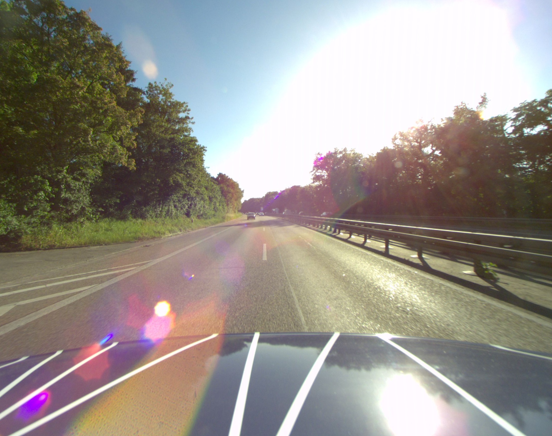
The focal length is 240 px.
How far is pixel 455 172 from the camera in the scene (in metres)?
30.8

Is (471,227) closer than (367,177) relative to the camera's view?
Yes

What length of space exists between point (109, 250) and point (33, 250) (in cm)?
270

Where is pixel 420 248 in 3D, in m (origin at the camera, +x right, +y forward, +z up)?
(4.07, 7.13, -0.86)

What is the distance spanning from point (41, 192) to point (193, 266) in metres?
8.79

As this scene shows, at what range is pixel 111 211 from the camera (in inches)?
608

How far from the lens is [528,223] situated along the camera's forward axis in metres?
18.1

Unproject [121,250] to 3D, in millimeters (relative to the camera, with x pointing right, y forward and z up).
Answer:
(-7685, 11082, -1615)

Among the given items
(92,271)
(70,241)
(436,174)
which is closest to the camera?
(92,271)

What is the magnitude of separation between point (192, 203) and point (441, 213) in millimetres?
33143

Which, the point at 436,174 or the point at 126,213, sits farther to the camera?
the point at 436,174

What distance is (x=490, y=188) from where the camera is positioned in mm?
23692

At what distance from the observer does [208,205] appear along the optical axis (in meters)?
44.7

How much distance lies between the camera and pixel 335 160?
61037 mm

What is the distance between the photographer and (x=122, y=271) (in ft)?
23.3

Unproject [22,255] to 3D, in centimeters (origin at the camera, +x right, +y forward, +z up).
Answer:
(-1024, 870, -149)

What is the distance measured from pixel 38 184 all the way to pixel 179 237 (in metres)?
8.79

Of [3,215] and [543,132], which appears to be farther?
[543,132]

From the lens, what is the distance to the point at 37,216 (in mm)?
10051

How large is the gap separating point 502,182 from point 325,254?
2404 centimetres

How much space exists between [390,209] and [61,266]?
42.0m

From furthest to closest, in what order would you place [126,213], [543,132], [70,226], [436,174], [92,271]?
1. [436,174]
2. [543,132]
3. [126,213]
4. [70,226]
5. [92,271]

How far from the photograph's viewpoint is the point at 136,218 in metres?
19.0
